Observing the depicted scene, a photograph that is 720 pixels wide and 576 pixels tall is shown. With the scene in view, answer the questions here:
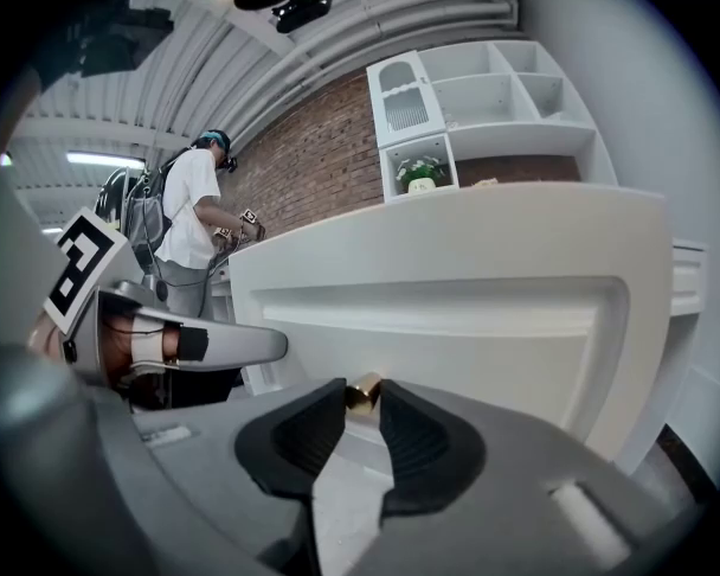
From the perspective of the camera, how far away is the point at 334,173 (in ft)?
3.79

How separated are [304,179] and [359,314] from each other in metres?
1.54

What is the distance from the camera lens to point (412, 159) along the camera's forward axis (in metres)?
0.72

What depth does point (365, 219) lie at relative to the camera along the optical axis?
100 mm

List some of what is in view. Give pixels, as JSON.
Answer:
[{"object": "small brass knob", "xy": [365, 392]}]

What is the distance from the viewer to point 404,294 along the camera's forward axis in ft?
0.33

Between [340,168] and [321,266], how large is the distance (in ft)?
4.31

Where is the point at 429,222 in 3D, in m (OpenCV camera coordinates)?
(0.036, -0.034, 0.086)

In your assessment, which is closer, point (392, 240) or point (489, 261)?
point (489, 261)

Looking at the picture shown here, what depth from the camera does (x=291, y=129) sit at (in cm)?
132.5

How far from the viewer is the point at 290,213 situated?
1.39m

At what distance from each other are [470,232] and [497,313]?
0.146 feet

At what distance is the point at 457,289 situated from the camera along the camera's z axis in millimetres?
87

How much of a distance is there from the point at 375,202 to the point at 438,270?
1089mm

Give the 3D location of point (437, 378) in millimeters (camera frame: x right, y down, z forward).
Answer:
(45, 53, 93)

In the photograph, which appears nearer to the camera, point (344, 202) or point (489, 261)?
point (489, 261)

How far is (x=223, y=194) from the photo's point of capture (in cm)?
205.9
